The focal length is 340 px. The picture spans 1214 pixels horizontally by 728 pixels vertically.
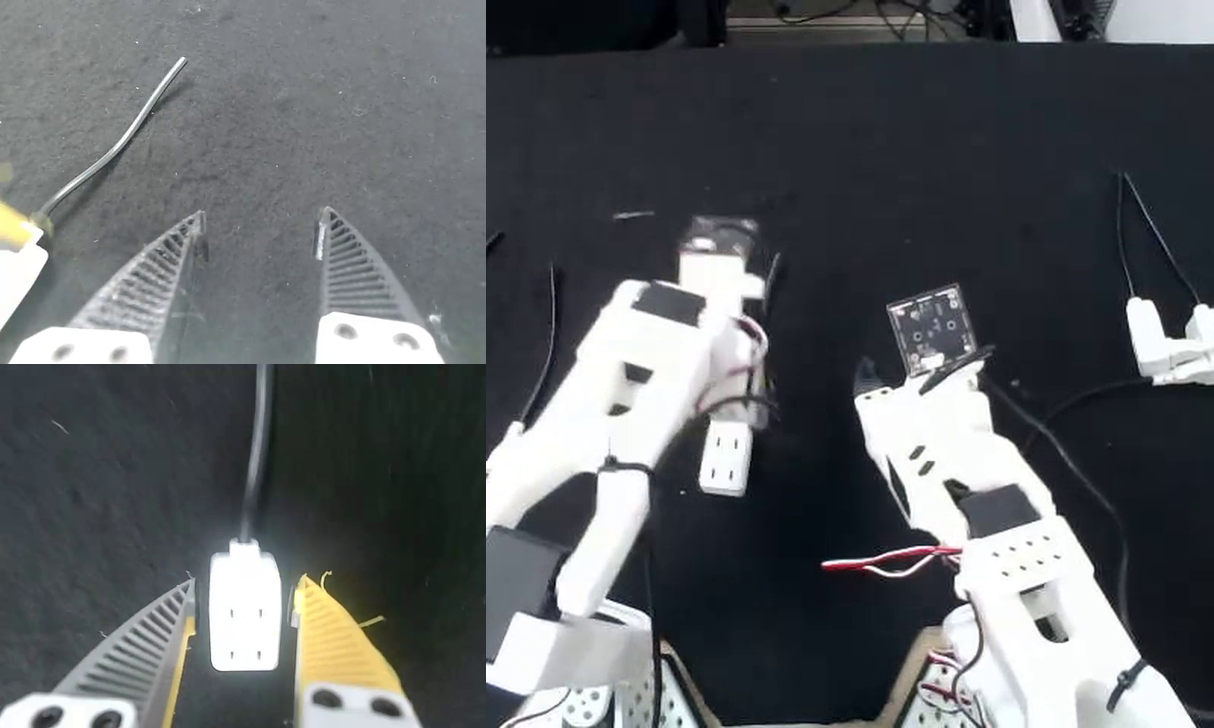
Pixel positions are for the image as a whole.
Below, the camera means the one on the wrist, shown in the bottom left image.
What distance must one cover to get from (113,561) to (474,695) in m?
0.21

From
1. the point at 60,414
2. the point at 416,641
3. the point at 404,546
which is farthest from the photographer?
the point at 416,641

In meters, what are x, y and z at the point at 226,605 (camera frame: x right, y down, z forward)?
(-0.003, 0.025, 0.131)

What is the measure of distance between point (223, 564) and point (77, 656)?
0.316 feet

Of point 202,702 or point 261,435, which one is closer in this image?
point 261,435

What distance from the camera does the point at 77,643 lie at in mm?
169

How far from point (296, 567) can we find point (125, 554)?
0.08m

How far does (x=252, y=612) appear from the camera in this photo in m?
0.13

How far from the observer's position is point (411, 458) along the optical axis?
143 millimetres

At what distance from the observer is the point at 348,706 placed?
0.07m

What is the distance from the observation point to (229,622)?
0.13 m

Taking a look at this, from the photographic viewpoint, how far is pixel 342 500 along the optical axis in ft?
0.49

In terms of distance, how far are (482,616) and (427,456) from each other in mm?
92

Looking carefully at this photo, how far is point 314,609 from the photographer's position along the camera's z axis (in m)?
0.11

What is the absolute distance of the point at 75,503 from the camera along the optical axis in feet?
0.47

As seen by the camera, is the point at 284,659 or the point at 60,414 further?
the point at 284,659

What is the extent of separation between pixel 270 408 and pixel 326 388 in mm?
22

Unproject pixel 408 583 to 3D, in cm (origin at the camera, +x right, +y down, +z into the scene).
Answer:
(8.3, 2.0, 16.5)

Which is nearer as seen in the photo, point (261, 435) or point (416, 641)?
point (261, 435)

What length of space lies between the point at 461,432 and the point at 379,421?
0.04 m

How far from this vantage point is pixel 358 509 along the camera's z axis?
0.15 metres

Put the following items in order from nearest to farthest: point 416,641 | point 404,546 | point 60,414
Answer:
point 60,414 → point 404,546 → point 416,641

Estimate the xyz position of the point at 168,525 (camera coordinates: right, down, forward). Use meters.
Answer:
(-0.028, -0.007, 0.149)
